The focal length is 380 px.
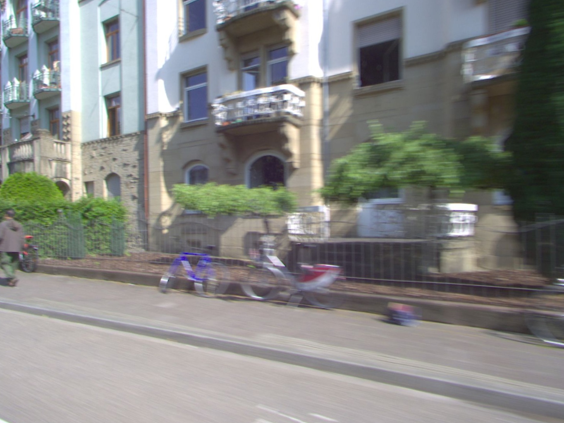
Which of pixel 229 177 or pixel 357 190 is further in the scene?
pixel 229 177

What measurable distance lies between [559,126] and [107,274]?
8.77 m

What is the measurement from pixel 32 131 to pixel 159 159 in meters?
9.98

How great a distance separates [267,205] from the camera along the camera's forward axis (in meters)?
8.93

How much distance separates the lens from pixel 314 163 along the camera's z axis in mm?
12526

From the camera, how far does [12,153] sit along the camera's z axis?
729 inches

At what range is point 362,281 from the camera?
7.08 meters

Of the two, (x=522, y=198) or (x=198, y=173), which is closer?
(x=522, y=198)

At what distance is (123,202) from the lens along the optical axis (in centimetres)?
1502

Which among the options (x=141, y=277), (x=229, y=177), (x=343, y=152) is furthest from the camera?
(x=229, y=177)

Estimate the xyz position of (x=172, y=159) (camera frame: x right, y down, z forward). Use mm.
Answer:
(-4699, -2160, 16000)

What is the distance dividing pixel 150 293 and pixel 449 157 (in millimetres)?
5842

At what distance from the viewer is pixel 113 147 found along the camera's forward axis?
1769 cm

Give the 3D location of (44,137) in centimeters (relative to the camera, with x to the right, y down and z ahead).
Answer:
(-1119, -338, 1724)

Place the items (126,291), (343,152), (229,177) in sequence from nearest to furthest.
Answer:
(126,291) → (343,152) → (229,177)

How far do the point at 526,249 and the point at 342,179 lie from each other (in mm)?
2939

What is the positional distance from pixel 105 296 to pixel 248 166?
7.87 metres

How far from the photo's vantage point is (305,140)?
12636 mm

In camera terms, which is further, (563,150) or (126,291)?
(126,291)

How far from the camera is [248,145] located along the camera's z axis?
44.9 feet

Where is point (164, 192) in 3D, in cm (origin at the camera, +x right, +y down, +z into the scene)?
(-501, -78, 1591)

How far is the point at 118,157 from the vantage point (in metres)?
17.5

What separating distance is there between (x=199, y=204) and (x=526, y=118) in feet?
21.3
